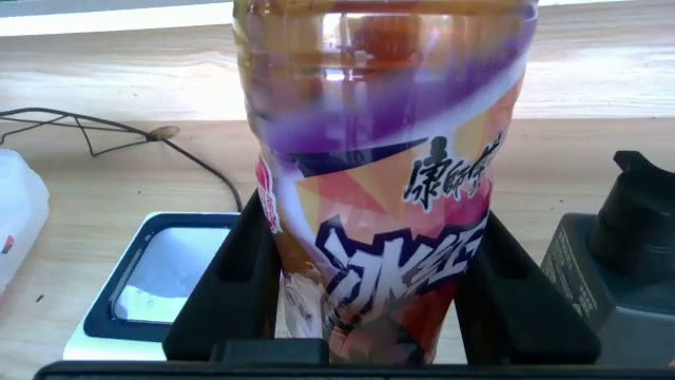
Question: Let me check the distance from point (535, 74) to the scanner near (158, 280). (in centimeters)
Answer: The distance of point (535, 74) from the scanner near (158, 280) is about 44 centimeters.

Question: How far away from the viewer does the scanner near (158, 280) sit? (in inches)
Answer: From the lens, the scanner near (158, 280) is about 8 inches away.

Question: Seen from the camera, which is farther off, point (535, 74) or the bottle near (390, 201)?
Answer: Between point (535, 74) and the bottle near (390, 201), the one lying at greater depth is point (535, 74).

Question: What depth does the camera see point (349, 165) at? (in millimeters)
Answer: The estimated depth of point (349, 165) from the camera is 65 millimeters.

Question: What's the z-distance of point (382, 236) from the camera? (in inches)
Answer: Relative to the camera, point (382, 236) sits at a depth of 3 inches.

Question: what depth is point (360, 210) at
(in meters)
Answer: From the viewpoint of this photo, point (360, 210) is 0.07 meters away.

